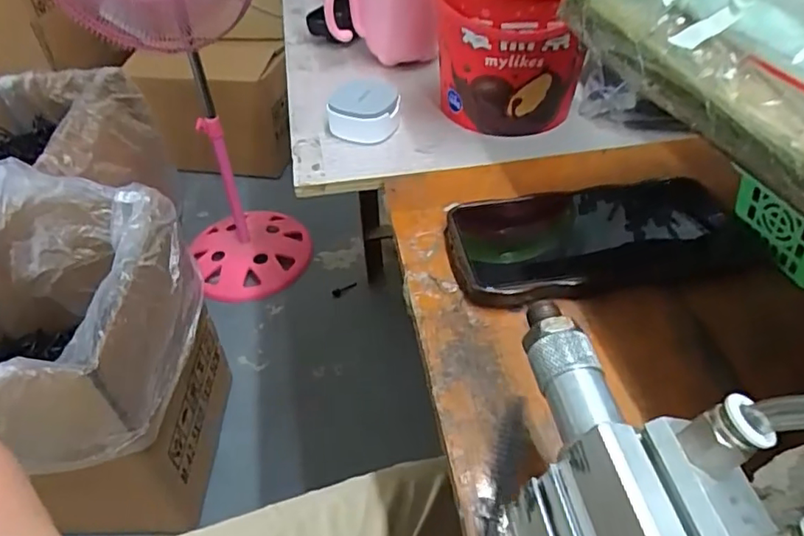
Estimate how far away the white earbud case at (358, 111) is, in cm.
46.3
